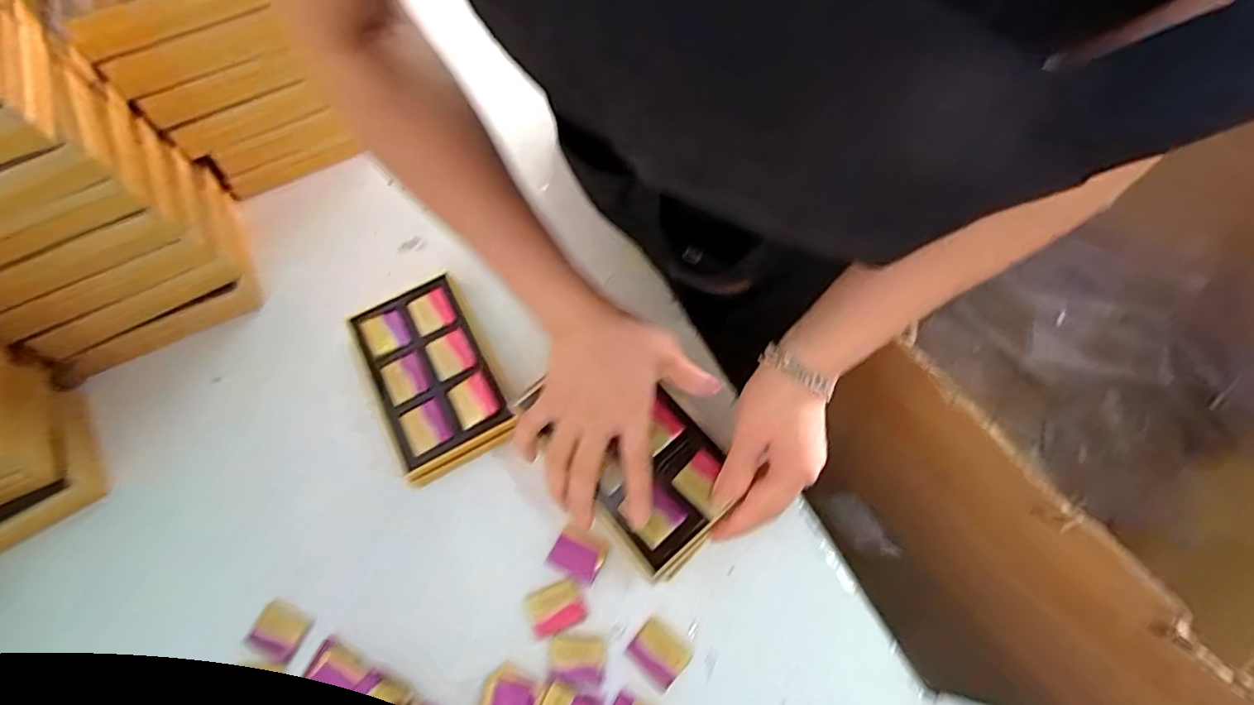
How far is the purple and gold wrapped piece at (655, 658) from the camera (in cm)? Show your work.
Endpoints: (635, 633), (682, 671)
True span ≈ 4.4 cm
Apparent span = √((682 - 635)² + (671 - 633)²) = 60 px
Focal length ≈ 580 px
Depth = focal length · true span / apparent span = 580 · 4.4 / 60 = 42.5 cm
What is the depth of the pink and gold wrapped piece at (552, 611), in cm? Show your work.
Endpoints: (527, 618), (583, 596)
True span ≈ 4.5 cm
Apparent span = √((583 - 527)² + (618 - 596)²) = 60 px
Depth = focal length · true span / apparent span = 580 · 4.5 / 60 = 43.5 cm
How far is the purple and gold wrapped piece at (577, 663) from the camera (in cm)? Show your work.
Endpoints: (548, 655), (606, 655)
True span ≈ 4.2 cm
Apparent span = 606 - 548 = 58 px
Depth = focal length · true span / apparent span = 580 · 4.2 / 58 = 42.0 cm
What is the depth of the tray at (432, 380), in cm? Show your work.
Endpoints: (391, 298), (467, 459)
True span ≈ 15.7 cm
Apparent span = √((467 - 391)² + (459 - 298)²) = 178 px
Depth = focal length · true span / apparent span = 580 · 15.7 / 178 = 51.2 cm
